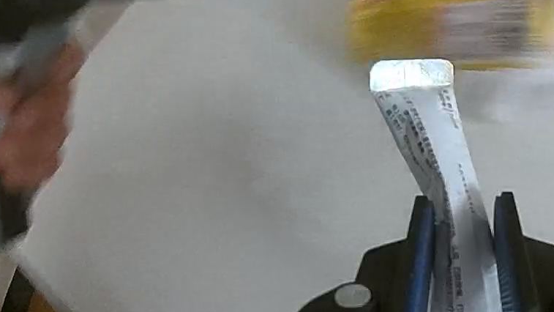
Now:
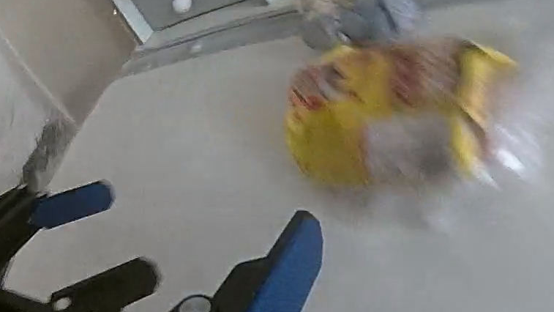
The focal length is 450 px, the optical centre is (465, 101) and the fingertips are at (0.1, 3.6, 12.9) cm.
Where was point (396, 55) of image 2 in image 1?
out of view
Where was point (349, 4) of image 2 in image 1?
out of view
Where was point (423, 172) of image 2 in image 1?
[497, 51]
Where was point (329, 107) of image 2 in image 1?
out of view
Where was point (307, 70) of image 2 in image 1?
out of view
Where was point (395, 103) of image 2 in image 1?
out of view
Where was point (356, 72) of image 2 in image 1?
out of view
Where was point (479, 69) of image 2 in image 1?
out of view
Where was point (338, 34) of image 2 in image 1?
out of view
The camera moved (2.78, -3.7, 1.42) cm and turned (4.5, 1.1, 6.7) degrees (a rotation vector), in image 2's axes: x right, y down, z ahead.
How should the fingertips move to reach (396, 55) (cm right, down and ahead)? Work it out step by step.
In image 1: out of view, so can't triangulate
Depth by eye ≈ 20.3 cm
Right of the camera = (x − centre x) × depth / focal length = (396 − 465) × 20.3 / 450 = -3.1 cm
Down from the camera = (y − centre y) × depth / focal length = (55 − 101) × 20.3 / 450 = -2.1 cm
Offset = (right, down, depth) − fingertips = (-3.1, -2.1, 20.3) − (0.1, 3.6, 12.9) = (-3.2, -5.7, 7.4) cm
Between the fingers? no
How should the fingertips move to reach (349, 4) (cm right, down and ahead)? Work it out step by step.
In image 1: out of view, so can't triangulate
Depth by eye ≈ 34.1 cm
Right of the camera ≈ -9.2 cm
Down from the camera ≈ -7.6 cm
Offset = (right, down, depth) − fingertips = (-9.2, -7.6, 34.1) − (0.1, 3.6, 12.9) = (-9.3, -11.2, 21.2) cm
Between the fingers? no
